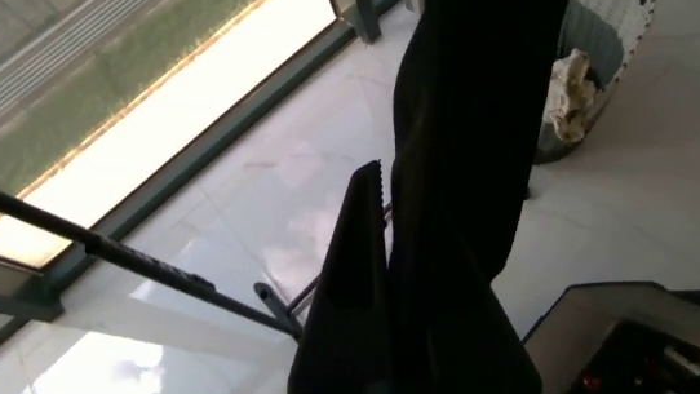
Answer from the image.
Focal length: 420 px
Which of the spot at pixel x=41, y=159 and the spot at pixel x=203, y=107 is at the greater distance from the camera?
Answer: The spot at pixel x=203, y=107.
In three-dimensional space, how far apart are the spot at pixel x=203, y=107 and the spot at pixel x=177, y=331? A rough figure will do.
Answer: Straight line: 0.8 m.
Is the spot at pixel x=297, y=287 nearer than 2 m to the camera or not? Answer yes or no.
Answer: Yes.
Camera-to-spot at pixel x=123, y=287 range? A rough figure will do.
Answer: About 1.4 m from the camera.
